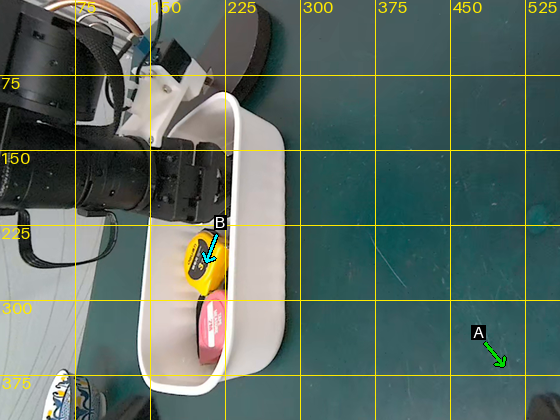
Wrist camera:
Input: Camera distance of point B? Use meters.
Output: 0.421 m.
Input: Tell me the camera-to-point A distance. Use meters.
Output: 0.207 m.
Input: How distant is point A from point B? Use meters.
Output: 0.292 m.
